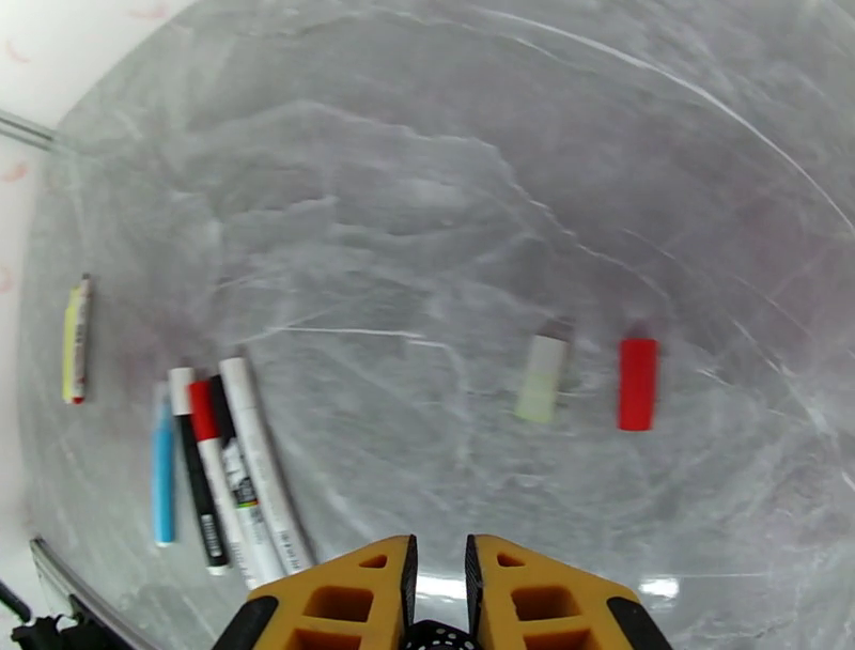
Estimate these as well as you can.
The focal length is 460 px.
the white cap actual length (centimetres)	4
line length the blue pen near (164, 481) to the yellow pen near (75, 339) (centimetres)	20
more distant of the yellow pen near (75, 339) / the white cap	yellow pen
